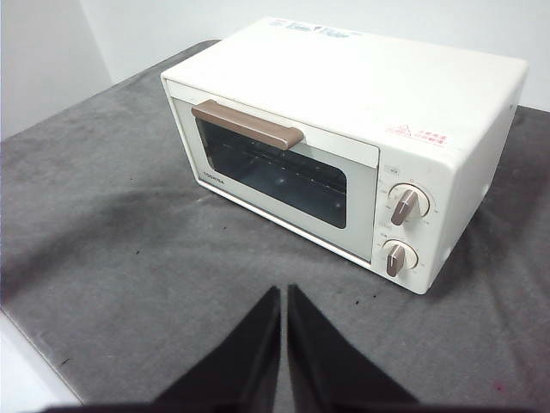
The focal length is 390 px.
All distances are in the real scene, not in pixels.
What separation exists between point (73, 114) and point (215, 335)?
65.7cm

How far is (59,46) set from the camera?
4.500 feet

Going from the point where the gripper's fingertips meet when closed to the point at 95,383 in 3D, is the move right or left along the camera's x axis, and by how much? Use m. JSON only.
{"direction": "left", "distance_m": 0.197}

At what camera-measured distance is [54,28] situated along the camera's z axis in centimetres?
133.4

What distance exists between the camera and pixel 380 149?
331 mm

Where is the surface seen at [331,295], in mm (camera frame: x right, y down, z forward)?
(58, 106, 457)

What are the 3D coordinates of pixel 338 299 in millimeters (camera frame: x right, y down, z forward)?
(66, 110, 452)

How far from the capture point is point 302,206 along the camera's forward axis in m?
0.468

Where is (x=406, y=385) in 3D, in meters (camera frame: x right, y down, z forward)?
(0.121, 0.174, 0.377)

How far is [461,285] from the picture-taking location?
44.9 cm

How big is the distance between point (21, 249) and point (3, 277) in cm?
5.0

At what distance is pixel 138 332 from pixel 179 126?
26.2cm

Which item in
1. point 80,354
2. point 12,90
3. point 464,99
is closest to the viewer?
point 464,99

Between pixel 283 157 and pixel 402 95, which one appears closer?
pixel 402 95

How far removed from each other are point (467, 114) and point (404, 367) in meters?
0.251

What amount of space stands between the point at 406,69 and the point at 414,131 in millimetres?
116

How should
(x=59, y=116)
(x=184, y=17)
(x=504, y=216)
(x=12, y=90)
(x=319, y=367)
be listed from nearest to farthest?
(x=319, y=367) → (x=504, y=216) → (x=59, y=116) → (x=184, y=17) → (x=12, y=90)

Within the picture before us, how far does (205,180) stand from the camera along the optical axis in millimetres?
576

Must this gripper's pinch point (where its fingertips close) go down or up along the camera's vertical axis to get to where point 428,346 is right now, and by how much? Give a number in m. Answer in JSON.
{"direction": "down", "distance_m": 0.116}

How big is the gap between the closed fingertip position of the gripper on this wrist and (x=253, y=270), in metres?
0.377

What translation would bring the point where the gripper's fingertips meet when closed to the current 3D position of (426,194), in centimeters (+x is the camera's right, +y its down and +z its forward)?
(12.1, -3.8, 20.5)

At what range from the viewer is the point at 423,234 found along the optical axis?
35.8 centimetres

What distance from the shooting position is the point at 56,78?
1408 millimetres

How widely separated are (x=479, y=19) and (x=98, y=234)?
69.7cm

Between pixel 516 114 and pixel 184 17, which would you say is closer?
pixel 516 114

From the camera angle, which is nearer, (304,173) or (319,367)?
(319,367)

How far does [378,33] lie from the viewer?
76.6cm
